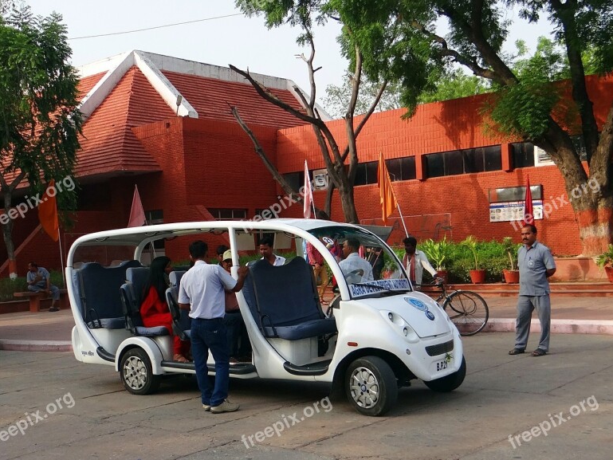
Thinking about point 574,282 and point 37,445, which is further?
point 574,282

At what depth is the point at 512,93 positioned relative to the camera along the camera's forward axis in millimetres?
20333

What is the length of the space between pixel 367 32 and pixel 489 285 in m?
8.19

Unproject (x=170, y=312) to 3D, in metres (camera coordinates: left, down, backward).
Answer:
(1.60, 0.97, -8.92)

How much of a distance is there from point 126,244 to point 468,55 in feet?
51.1

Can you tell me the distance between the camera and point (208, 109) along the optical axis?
110ft

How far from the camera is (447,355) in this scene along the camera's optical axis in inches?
301

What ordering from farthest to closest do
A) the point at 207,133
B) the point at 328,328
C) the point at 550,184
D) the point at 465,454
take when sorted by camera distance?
the point at 207,133 > the point at 550,184 > the point at 328,328 > the point at 465,454

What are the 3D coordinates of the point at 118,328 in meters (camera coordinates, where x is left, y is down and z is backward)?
(2.39, 1.25, -9.68)

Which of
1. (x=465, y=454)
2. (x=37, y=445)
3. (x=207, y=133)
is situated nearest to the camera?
(x=465, y=454)

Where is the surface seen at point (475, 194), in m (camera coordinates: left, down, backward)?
(-5.70, -1.18, -25.74)

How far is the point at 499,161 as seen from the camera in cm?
2530

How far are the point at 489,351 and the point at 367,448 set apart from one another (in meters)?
5.36

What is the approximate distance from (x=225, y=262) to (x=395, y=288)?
4.45 metres

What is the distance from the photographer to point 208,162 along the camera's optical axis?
2899cm

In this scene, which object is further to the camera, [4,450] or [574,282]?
[574,282]

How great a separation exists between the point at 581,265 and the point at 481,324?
8.02 meters

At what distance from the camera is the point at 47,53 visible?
2441 centimetres

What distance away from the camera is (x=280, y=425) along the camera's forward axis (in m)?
7.16

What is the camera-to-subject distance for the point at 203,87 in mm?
35045

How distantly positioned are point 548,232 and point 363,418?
1829 centimetres

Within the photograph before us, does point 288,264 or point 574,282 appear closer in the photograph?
point 288,264

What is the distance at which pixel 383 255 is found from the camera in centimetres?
868
